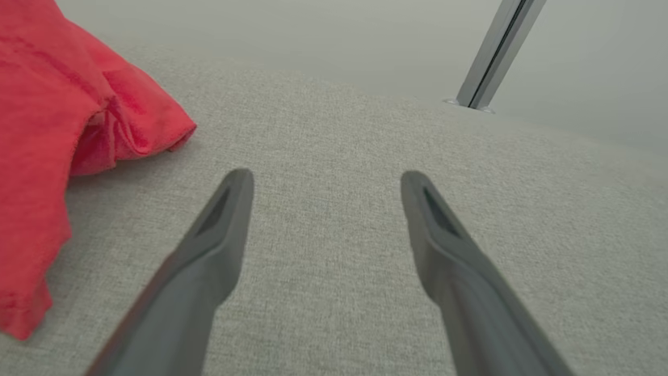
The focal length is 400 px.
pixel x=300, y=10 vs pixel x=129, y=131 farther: Pixel x=300, y=10
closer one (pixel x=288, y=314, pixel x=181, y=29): Pixel x=288, y=314
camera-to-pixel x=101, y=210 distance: 20.4 centimeters
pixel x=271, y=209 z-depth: 22.7 centimeters
